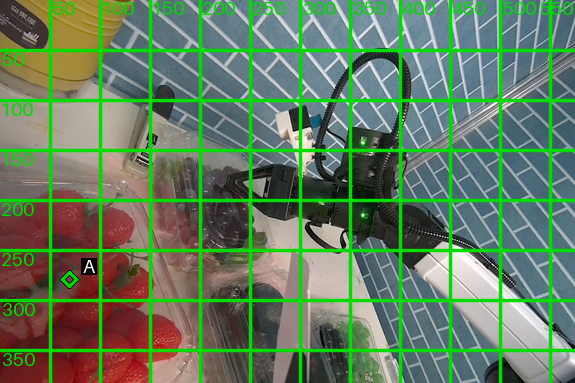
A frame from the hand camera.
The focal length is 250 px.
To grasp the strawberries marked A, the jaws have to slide left.
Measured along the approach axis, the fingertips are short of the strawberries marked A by 9.4 centimeters.
